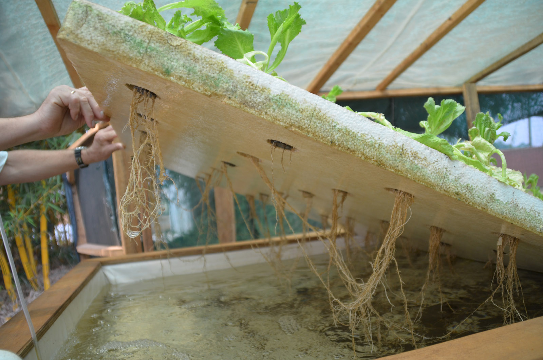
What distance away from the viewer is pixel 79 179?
13.7 feet

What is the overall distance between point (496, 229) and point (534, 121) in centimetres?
474

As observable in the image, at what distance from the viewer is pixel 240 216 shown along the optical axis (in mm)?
4750

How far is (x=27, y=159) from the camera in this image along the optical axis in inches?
72.9

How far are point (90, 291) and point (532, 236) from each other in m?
2.19

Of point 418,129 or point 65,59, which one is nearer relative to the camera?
point 65,59

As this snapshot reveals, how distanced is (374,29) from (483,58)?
162 centimetres

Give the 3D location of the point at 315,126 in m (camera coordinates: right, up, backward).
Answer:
(0.11, 0.13, -0.87)

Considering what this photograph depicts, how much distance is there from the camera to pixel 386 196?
1446mm

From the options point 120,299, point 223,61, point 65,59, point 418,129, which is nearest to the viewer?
point 223,61

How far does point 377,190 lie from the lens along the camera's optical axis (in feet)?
4.44

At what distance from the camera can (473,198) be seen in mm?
986

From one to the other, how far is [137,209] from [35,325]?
0.67m

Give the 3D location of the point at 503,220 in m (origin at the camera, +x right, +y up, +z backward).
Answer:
(0.67, -0.12, -1.04)

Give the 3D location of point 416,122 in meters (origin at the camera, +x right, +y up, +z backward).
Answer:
(1.94, 0.77, -4.81)

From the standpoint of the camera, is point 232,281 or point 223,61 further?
point 232,281

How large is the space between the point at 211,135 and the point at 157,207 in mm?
378

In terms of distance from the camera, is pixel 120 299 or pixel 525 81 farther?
pixel 525 81

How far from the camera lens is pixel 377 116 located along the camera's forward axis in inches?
49.4

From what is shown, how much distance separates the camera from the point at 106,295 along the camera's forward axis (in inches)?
89.4

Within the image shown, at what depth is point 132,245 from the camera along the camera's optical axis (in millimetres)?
3121

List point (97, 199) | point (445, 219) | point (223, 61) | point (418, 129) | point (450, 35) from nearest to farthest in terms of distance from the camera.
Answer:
point (223, 61)
point (445, 219)
point (450, 35)
point (97, 199)
point (418, 129)

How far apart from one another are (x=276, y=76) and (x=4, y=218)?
3.86 m
